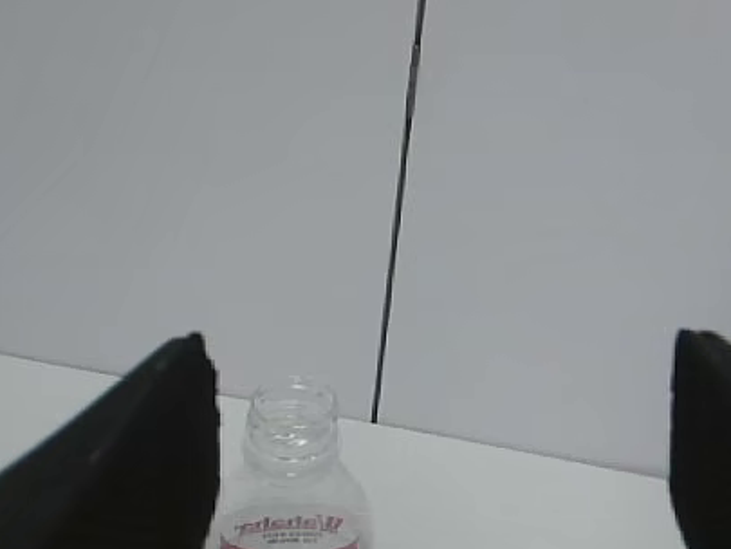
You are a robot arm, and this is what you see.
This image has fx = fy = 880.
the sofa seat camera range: Sofa seat not visible
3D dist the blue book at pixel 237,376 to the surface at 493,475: No blue book in view
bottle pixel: 287,548
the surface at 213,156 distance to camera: 0.55 m
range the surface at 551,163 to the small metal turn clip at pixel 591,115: Not in frame
